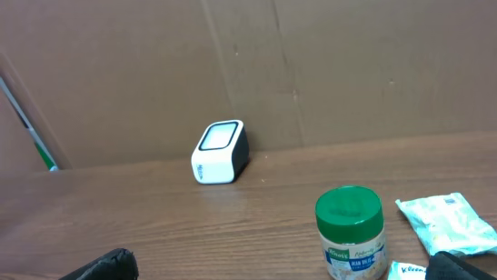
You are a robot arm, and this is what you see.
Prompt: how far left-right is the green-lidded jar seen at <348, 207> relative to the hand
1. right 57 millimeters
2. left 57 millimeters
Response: 1

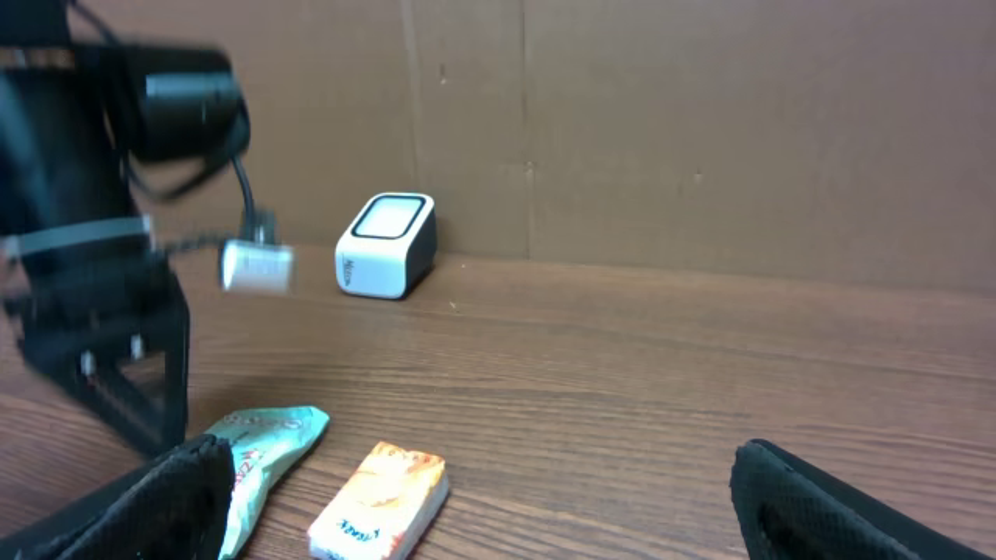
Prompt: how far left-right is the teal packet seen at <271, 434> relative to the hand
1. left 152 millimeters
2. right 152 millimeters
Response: 1

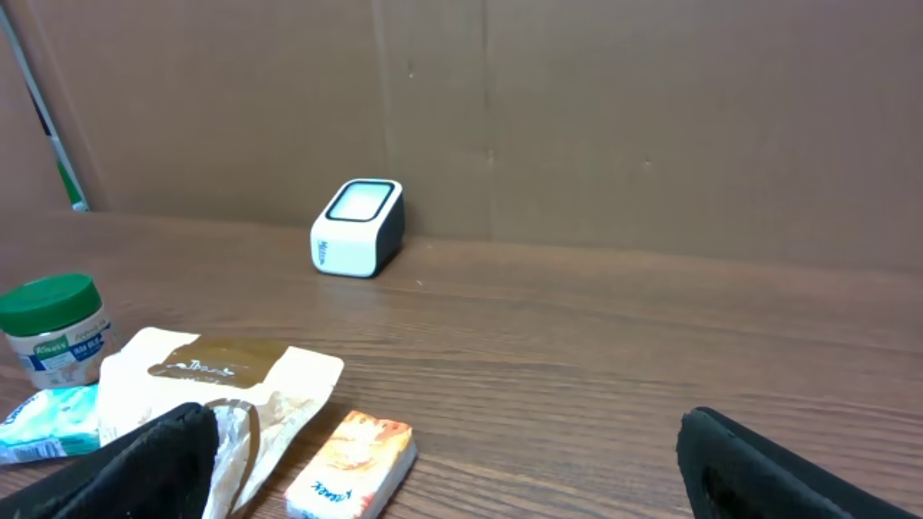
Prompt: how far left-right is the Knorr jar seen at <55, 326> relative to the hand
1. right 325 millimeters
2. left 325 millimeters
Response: 2

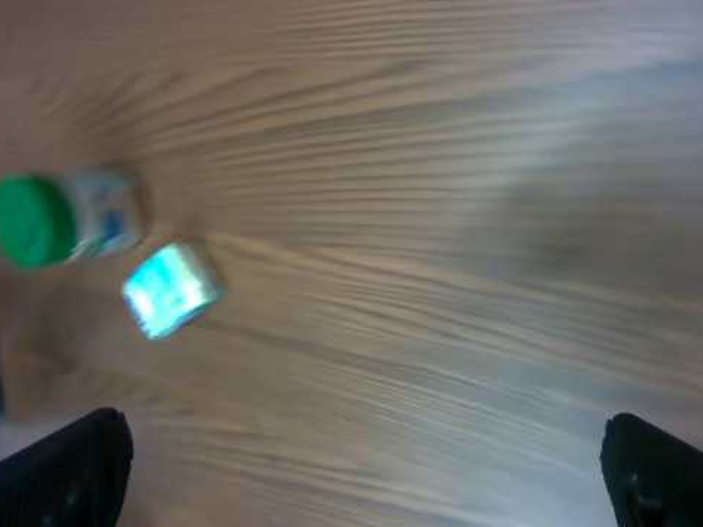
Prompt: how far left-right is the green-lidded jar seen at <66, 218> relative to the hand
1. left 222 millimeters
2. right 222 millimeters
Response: 1

